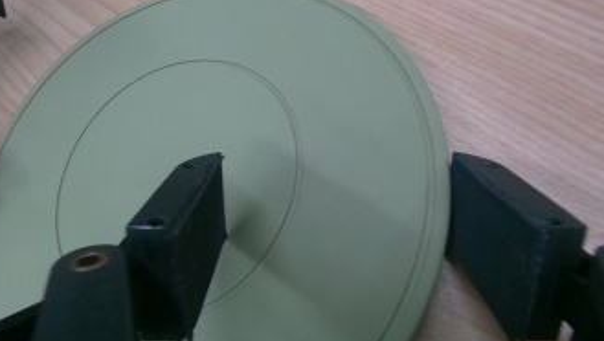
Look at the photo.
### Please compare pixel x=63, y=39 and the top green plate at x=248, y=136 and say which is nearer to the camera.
The top green plate at x=248, y=136 is the nearer one.

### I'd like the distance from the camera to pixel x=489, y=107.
Maybe 11.7 cm.

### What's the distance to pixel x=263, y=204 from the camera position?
Its depth is about 9.8 cm.

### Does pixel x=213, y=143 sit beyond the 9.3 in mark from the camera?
No

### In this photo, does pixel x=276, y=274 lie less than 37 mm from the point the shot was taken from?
No

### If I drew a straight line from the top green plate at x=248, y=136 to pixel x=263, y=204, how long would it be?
About 2.0 cm, straight-line.

